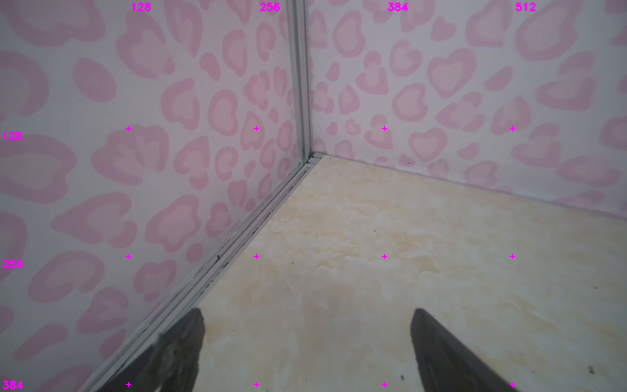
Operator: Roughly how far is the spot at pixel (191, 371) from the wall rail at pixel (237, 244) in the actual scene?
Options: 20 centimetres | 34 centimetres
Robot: 34 centimetres
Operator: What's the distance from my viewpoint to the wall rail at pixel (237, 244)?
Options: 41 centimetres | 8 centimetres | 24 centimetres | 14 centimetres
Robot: 41 centimetres
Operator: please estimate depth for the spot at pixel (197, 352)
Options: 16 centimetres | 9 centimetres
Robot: 9 centimetres
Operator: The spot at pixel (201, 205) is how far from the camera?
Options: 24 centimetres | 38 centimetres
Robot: 38 centimetres
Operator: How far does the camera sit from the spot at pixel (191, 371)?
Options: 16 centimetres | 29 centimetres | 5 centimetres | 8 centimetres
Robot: 8 centimetres
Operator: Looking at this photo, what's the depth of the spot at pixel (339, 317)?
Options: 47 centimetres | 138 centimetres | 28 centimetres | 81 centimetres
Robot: 28 centimetres
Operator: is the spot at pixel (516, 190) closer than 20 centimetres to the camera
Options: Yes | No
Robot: No
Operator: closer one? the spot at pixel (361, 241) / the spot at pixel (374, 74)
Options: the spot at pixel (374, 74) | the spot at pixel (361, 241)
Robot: the spot at pixel (361, 241)
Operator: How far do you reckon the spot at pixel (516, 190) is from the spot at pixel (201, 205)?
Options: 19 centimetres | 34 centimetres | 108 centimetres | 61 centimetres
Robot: 61 centimetres
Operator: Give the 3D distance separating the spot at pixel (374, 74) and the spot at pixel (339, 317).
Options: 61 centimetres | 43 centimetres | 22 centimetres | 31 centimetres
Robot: 43 centimetres
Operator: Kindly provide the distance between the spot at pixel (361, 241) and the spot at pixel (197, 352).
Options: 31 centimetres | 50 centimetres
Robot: 31 centimetres
